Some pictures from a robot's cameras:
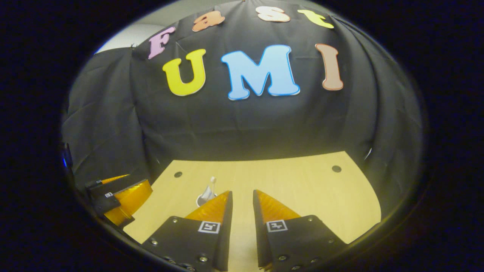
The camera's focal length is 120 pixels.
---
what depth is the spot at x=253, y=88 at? 0.507 m
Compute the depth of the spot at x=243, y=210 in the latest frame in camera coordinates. 0.389 m
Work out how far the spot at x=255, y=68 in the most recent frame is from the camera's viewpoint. 0.461 m
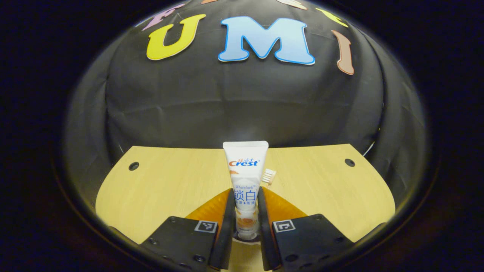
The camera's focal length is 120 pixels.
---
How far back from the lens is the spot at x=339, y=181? 0.227 m
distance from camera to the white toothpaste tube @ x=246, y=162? 0.100 m
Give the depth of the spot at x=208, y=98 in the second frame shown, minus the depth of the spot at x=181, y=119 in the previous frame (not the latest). -0.214 m
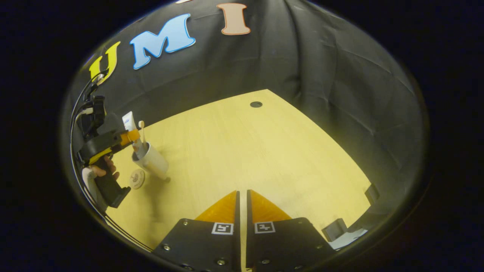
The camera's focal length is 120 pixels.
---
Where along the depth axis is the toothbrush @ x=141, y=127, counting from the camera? 0.257 m
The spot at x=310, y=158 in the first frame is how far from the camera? 0.584 m
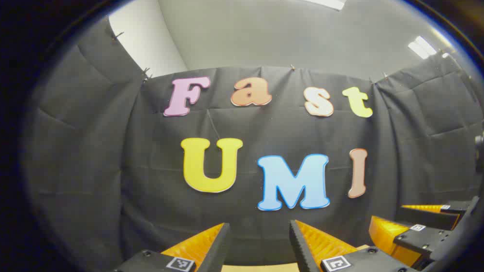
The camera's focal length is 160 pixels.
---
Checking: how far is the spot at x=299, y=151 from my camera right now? 0.731 m
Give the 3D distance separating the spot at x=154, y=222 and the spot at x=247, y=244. 0.575 m
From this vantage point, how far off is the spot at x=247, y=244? 0.588 m
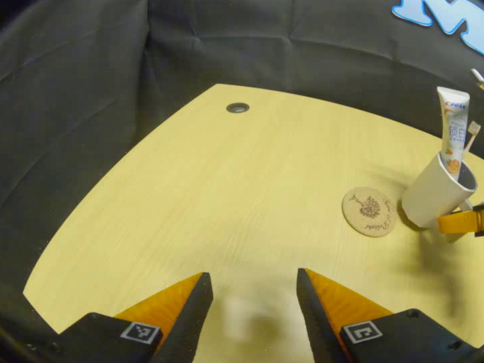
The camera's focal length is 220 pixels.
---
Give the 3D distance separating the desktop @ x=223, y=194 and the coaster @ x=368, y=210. 0.231 m
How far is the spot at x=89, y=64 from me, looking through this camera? 0.453 m
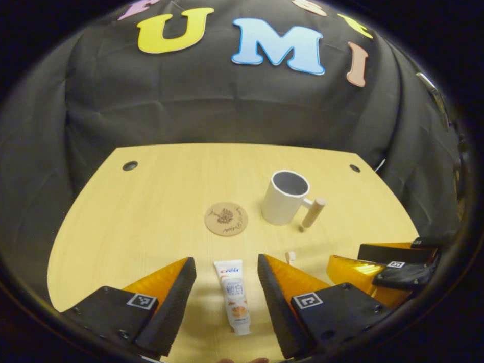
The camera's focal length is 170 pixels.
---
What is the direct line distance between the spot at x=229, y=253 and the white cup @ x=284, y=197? 0.157 m
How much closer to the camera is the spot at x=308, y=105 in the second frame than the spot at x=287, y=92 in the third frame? 0.199 m
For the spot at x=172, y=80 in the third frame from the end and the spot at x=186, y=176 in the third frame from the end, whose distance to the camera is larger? The spot at x=172, y=80 in the third frame from the end
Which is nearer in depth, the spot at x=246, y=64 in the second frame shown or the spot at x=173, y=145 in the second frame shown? The spot at x=246, y=64 in the second frame shown
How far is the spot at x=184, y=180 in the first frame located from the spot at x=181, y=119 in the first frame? 0.400 m
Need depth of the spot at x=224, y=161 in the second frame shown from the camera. 0.370 m
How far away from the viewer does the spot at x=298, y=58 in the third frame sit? 0.450 m
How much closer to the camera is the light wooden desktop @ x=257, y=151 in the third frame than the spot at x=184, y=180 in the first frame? 0.239 m
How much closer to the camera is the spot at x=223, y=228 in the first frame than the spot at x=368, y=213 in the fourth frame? 0.441 m
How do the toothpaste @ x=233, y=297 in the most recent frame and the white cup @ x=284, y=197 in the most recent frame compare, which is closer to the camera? The toothpaste
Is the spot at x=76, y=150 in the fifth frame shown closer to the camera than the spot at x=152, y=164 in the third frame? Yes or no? No
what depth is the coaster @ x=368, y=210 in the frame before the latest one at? 0.291 m
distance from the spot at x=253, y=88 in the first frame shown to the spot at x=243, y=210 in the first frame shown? 0.575 m
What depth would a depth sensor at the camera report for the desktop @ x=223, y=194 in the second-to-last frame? 0.327 m
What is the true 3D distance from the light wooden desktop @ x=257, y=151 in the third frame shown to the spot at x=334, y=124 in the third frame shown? 0.440 m
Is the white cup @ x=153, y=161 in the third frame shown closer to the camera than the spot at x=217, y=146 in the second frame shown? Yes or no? Yes
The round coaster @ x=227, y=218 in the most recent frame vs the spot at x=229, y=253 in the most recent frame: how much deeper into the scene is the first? 0.064 m
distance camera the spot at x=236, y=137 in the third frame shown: 0.387 m
